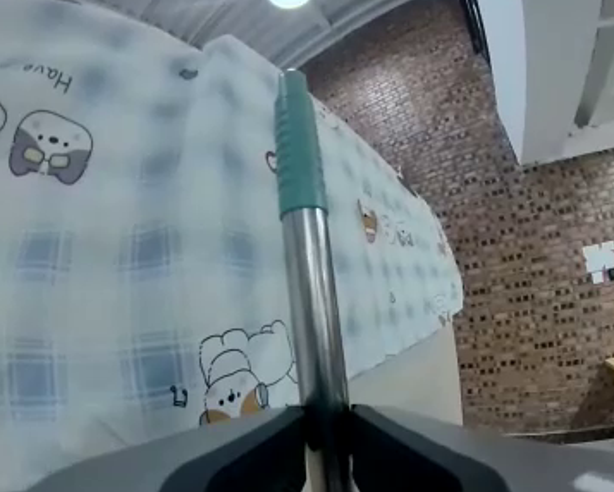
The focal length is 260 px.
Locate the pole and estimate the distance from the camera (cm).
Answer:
(310, 289), 11.4 cm

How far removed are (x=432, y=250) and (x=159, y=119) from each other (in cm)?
71.4

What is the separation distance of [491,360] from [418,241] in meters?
2.014

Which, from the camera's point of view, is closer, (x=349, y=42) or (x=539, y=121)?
(x=539, y=121)

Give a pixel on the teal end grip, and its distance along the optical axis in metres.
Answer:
(300, 159), 0.129 metres

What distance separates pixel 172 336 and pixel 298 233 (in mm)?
99

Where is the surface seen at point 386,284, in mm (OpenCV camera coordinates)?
(134, 65, 424)

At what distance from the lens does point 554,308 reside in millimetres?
1569

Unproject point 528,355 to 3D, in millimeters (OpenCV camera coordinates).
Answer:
(1859, 872, 1618)

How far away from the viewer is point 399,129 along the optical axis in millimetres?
2711

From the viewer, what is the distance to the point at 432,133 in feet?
8.132

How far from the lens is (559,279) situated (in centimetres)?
158.4

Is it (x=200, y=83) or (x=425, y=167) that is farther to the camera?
(x=425, y=167)

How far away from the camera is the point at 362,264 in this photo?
362 mm

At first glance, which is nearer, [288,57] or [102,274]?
[102,274]

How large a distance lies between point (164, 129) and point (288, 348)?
0.220 metres

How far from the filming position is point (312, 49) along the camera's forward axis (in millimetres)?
3642

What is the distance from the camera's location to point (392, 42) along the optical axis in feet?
9.673

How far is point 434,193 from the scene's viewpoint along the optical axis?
238.2cm
